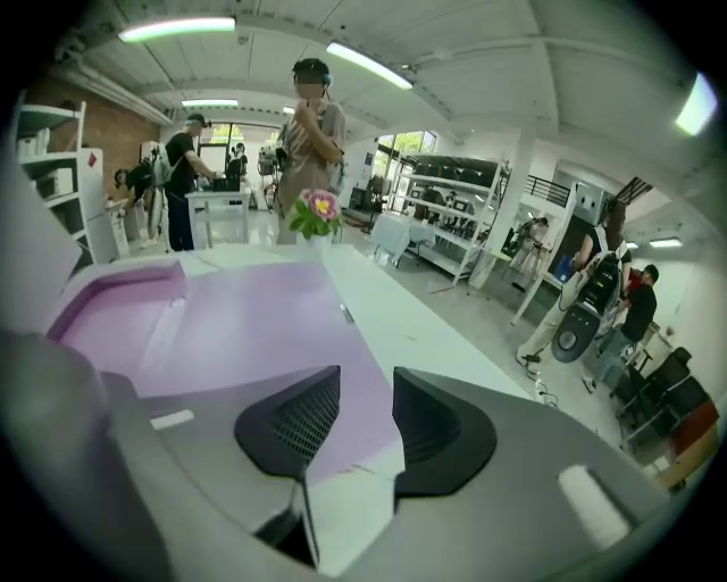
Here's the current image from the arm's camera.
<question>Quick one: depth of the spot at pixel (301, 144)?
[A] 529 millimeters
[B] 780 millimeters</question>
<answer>B</answer>
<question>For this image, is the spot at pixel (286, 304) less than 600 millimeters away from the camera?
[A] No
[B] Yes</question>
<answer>B</answer>
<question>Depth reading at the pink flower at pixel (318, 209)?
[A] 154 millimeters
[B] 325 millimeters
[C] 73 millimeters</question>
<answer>B</answer>
